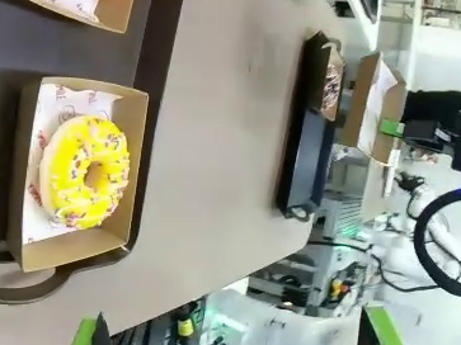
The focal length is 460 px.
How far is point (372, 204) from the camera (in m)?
3.002
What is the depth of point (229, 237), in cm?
73.2
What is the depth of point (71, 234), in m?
0.381
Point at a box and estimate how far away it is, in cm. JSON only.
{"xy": [65, 249], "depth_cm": 35.8}
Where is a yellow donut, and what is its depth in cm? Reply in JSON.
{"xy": [84, 161], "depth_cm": 34.8}
